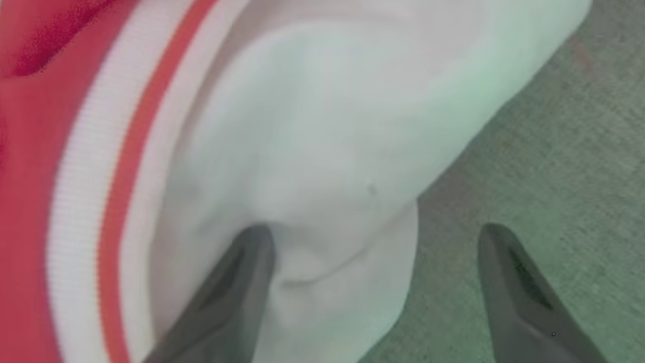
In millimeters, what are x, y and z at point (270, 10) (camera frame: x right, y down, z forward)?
(-9, -32, 93)

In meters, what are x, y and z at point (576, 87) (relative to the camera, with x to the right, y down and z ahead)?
(0.062, -0.023, 0.118)

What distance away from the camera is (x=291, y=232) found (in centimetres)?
9.9

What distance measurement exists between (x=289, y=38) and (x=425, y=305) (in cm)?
7.1

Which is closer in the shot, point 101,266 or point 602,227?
point 101,266

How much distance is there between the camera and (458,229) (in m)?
0.122

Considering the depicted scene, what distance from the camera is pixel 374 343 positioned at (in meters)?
0.114

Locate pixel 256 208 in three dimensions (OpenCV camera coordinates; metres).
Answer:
(-0.012, 0.005, 0.097)

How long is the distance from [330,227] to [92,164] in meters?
0.042

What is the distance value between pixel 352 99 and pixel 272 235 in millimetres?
30

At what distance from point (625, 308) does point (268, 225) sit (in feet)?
0.285

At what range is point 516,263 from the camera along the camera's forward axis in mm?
90

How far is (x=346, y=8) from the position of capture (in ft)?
0.304

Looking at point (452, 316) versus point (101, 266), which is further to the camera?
point (452, 316)

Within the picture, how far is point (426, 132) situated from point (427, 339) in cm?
5.7

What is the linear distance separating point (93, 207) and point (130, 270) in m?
0.011

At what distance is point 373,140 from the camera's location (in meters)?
0.091

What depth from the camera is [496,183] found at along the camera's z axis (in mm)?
120

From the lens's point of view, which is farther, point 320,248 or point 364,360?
point 364,360

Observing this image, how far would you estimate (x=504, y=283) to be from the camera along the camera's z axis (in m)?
0.087

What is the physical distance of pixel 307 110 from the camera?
0.091 m
